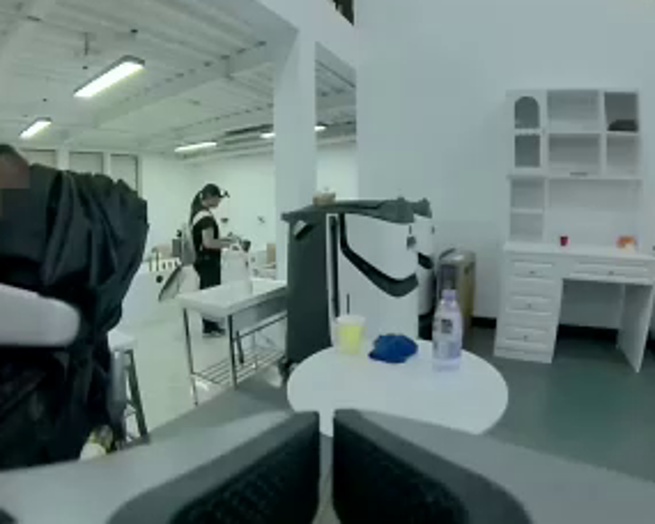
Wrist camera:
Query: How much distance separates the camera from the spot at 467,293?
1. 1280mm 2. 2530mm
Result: 2
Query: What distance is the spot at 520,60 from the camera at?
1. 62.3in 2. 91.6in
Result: 2
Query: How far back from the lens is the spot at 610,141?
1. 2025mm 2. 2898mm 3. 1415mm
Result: 1
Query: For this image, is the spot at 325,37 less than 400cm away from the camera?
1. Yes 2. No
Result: 1
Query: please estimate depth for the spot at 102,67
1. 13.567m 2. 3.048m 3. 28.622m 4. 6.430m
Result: 2
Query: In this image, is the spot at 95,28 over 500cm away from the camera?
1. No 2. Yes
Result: 1
